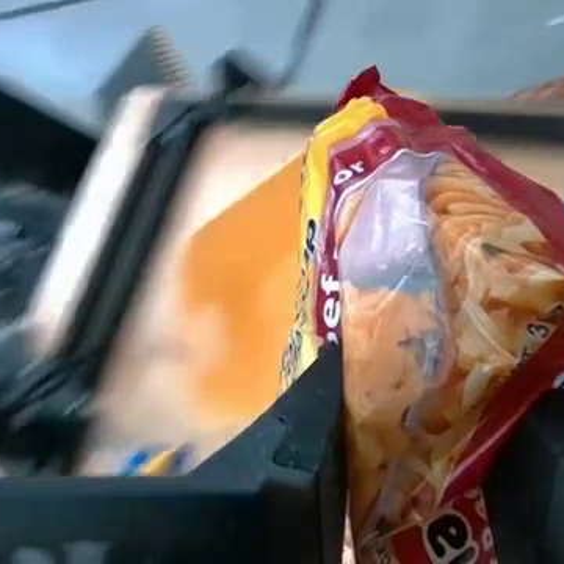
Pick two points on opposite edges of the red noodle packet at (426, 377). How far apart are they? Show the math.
Real span ≈ 6.6 cm
Opposite edges: (350, 520), (532, 183)
Apparent span = √((532 − 350)² + (520 − 183)²) = 383 px
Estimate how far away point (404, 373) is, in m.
0.075
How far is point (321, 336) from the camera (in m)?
0.103
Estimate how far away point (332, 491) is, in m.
0.068
